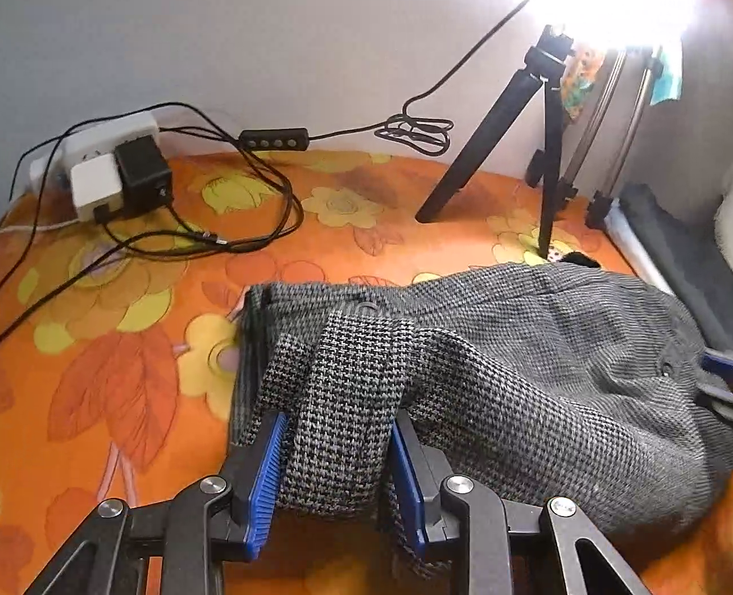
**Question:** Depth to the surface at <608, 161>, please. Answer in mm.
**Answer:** 351

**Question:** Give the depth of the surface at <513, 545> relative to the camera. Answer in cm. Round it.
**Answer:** 6

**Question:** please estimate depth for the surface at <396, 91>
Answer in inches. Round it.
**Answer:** 13

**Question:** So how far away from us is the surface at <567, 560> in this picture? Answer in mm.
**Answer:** 48

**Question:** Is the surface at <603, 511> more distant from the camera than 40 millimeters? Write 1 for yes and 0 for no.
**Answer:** 1

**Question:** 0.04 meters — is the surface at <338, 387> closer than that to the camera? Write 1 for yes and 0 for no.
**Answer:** 0

